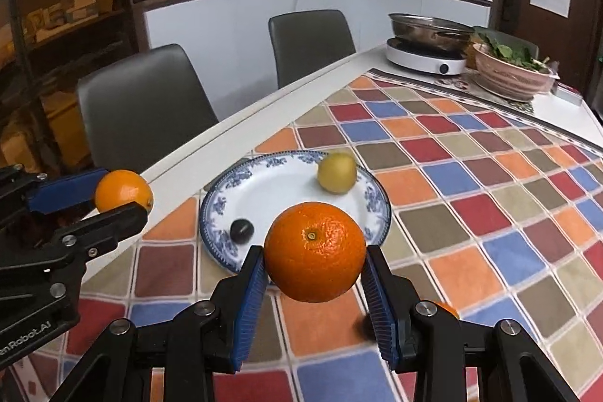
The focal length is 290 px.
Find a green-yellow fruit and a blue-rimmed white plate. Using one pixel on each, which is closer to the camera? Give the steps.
Green-yellow fruit: at (337, 170), depth ≈ 33.6 cm
Blue-rimmed white plate: at (266, 184), depth ≈ 37.6 cm
Compare the depths: 33.6 < 37.6
Closer to the camera: green-yellow fruit
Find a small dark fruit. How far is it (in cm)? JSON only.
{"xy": [242, 230], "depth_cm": 28.8}
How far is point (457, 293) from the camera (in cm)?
24.5
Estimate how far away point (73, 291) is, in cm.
7.3
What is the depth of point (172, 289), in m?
0.251
